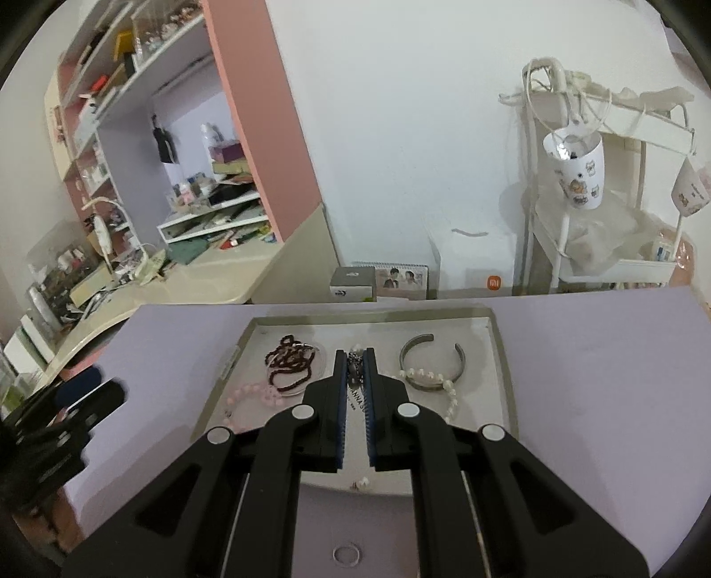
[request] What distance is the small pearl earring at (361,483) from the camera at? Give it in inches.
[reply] The range from the camera to the small pearl earring at (361,483) is 6.9 in.
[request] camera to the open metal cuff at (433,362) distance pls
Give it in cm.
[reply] From the lens, the open metal cuff at (433,362) is about 26.2 cm away.
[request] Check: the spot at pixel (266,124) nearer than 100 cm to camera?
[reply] Yes
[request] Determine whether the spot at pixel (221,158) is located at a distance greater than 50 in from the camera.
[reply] No
